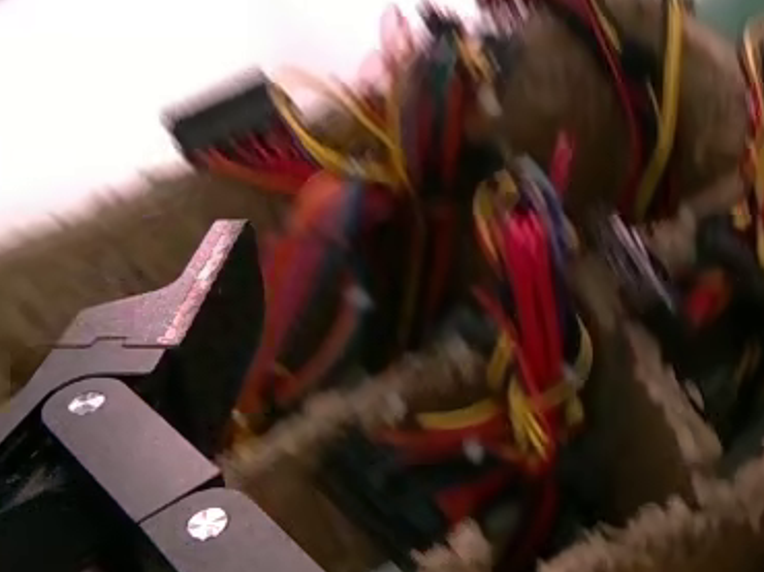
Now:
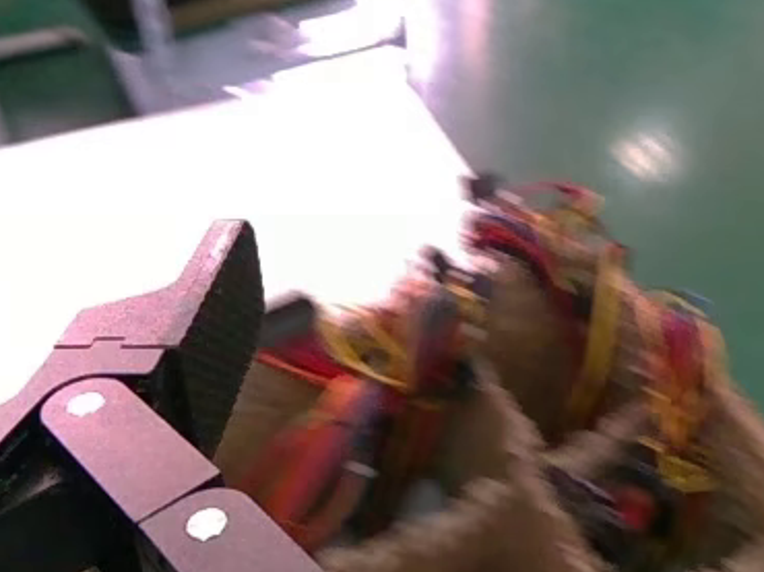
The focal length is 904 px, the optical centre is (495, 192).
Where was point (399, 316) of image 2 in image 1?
[389, 95]
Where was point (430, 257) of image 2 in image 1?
[429, 14]
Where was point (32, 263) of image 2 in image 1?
[24, 116]
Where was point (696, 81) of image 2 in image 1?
out of view
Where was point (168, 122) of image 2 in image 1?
out of view
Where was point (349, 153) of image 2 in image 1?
out of view
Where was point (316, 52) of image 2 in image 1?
out of view
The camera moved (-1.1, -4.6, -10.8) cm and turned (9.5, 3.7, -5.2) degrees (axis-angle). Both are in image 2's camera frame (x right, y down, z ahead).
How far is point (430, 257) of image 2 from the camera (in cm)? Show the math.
Same point in image 1: (429, 14)
Lens distortion: small
Without the rotation = (429, 14) rotated by (-9.5, -3.7, 5.2) degrees = (381, 158)
Parallax in y = 158 − 257 = -99 px
Pixels from centre = 158 − 192 = -34 px
Depth = (focal length × move down − pixels from centre × move ahead) / parallax = (904 × (-4.6) − (-34) × (-10.8)) / (-99) = (-4158.4 − 367.2) / (-99) = -4525.6 / (-99) = 45.7 cm
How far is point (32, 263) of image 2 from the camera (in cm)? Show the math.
Same point in image 1: (24, 116)
Lens distortion: small
Without the rotation = (24, 116) rotated by (-9.5, -3.7, 5.2) degrees = (-48, 219)
Parallax in x = -48 − 32 = -80 px
Pixels from centre = -48 − 495 = -543 px
Depth = (focal length × move right − pixels from centre × move ahead) / parallax = (904 × (-1.1) − (-543) × (-10.8)) / (-80) = (-994.4 − 5864.4) / (-80) = -6858.8 / (-80) = 85.7 cm
